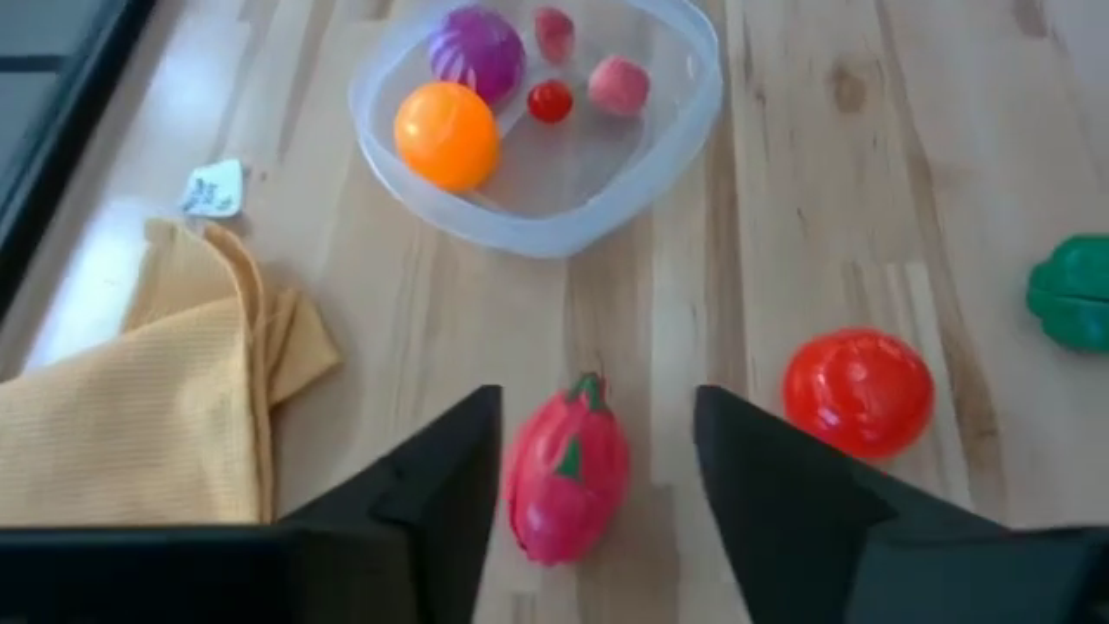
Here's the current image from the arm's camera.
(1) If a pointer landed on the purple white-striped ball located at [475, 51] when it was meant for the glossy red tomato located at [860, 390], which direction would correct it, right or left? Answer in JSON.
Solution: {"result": "right"}
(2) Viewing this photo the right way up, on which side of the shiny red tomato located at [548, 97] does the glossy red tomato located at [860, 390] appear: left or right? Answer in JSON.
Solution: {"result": "right"}
